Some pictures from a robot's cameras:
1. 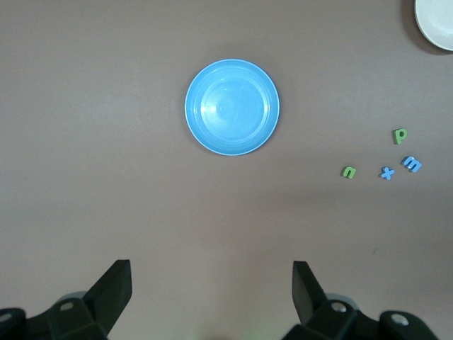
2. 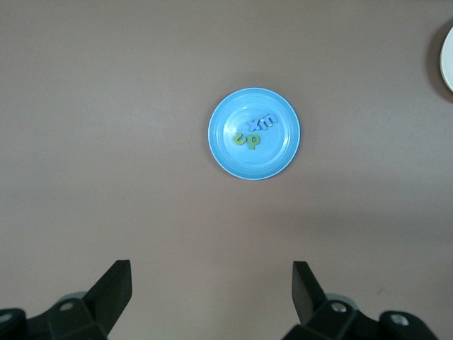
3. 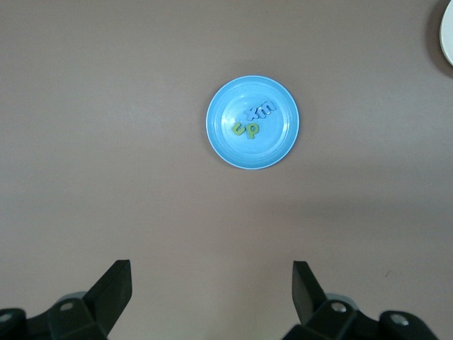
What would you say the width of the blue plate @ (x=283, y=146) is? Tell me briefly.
I'd say 20.1 cm.

